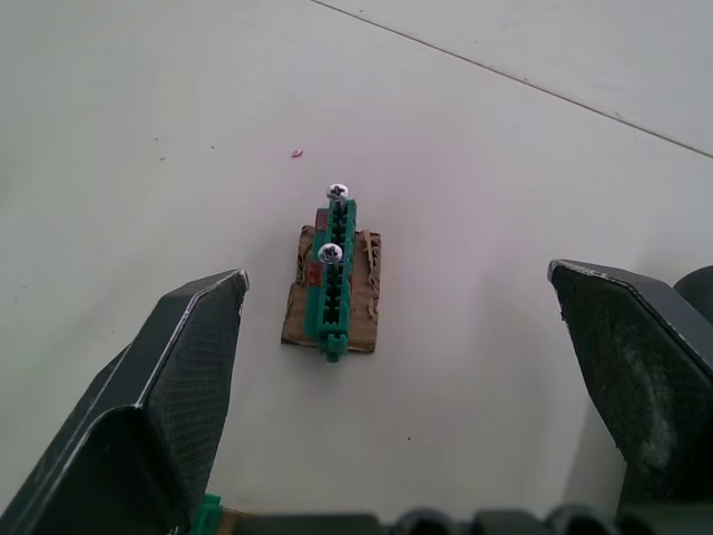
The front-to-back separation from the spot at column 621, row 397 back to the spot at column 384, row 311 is 6.0 cm.
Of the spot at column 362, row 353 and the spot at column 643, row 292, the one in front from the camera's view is the spot at column 643, row 292.
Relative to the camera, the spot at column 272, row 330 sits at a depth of 13.0 cm.
